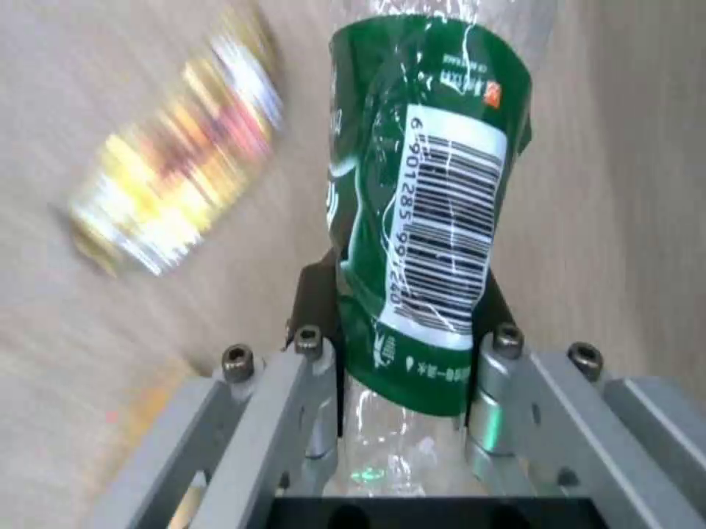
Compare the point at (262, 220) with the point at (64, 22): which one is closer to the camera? the point at (262, 220)
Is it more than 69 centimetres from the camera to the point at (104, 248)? no
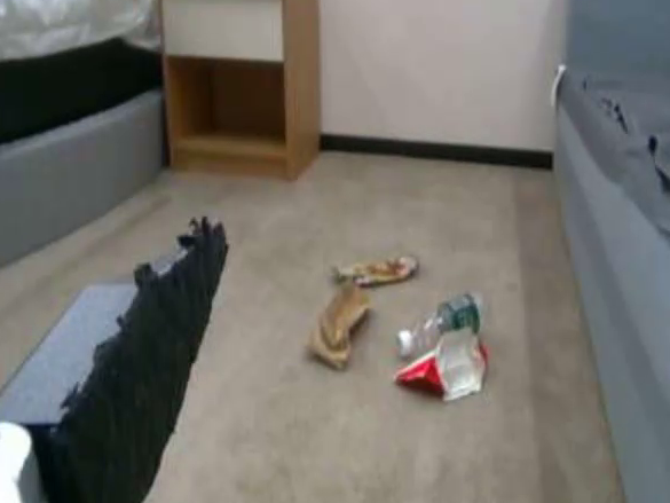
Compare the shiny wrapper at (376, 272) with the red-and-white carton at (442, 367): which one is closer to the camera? the red-and-white carton
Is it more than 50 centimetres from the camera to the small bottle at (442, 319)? yes
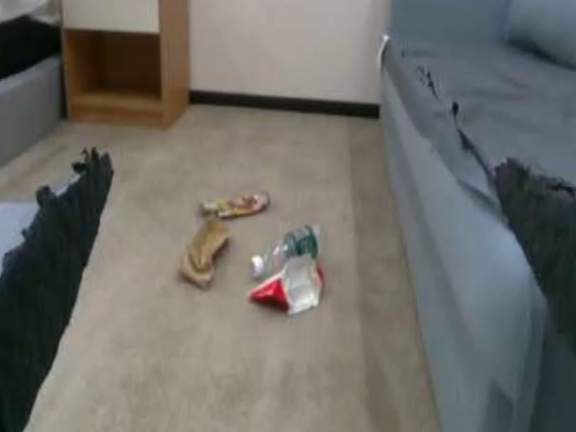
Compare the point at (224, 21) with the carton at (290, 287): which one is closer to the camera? the carton at (290, 287)
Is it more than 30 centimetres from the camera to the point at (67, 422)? yes
